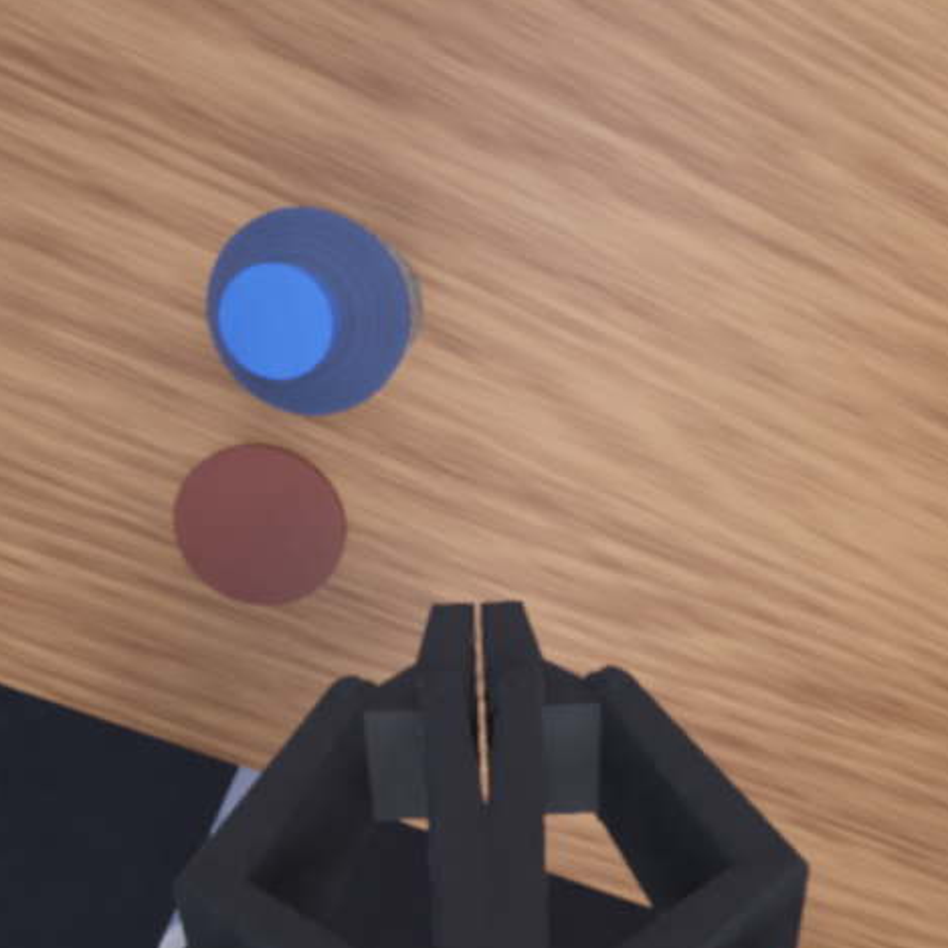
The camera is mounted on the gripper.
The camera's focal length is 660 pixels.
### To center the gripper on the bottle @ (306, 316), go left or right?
left

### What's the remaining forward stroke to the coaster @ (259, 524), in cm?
18.4 centimetres

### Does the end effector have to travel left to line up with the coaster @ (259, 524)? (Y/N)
Y

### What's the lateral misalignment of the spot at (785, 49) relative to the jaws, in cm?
right: 13.0 centimetres

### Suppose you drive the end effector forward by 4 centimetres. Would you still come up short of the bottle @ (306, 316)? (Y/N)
Y

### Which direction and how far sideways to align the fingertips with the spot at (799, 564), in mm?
right: 172 millimetres

